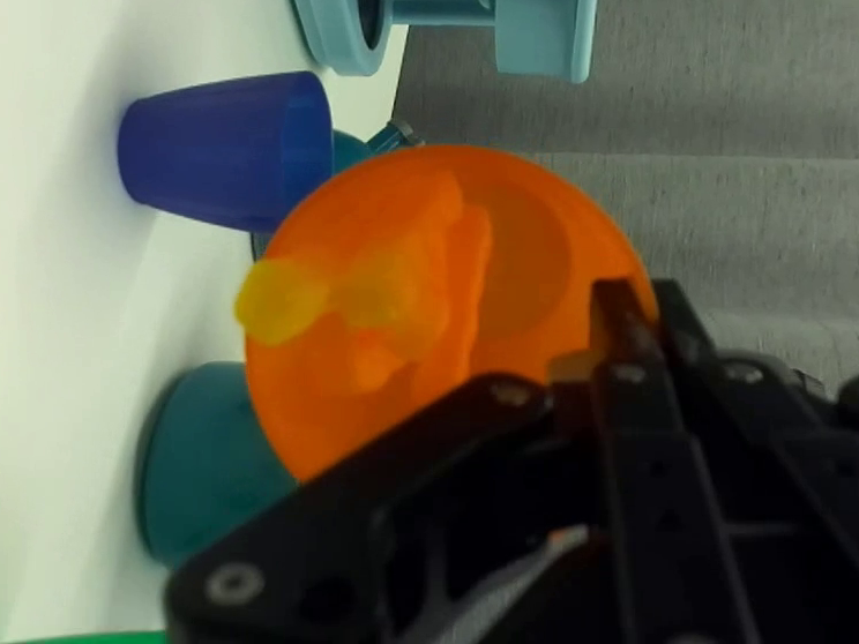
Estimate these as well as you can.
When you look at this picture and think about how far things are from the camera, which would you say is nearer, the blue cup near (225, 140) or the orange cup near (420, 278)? orange cup
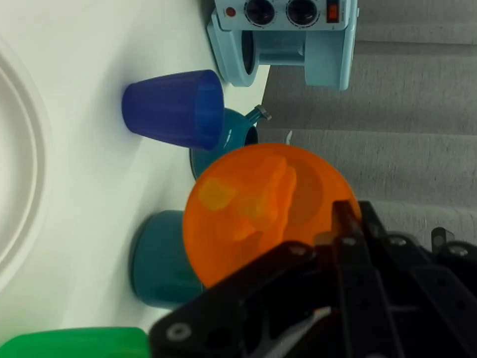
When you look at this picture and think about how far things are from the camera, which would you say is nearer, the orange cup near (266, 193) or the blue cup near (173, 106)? orange cup
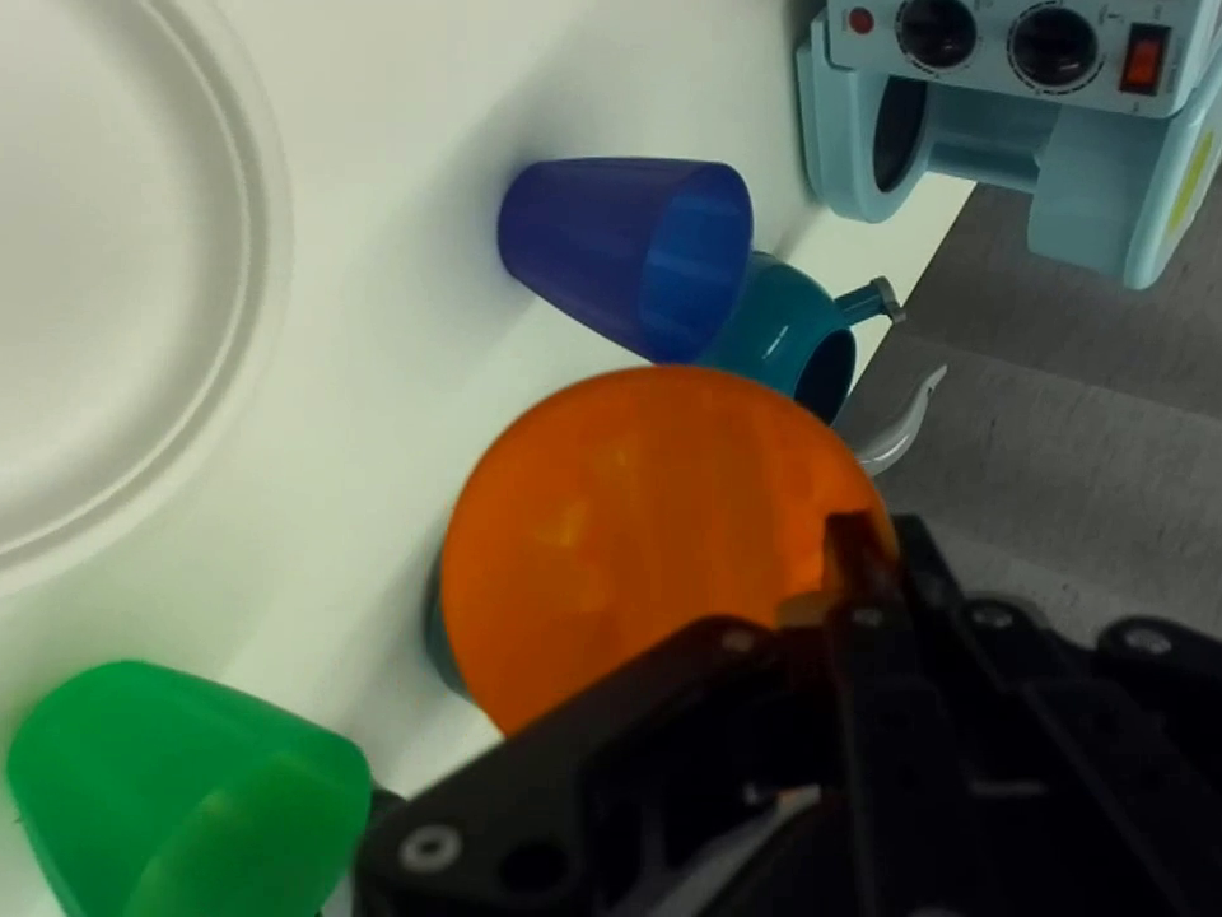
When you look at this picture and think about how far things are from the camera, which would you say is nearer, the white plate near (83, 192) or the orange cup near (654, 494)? orange cup
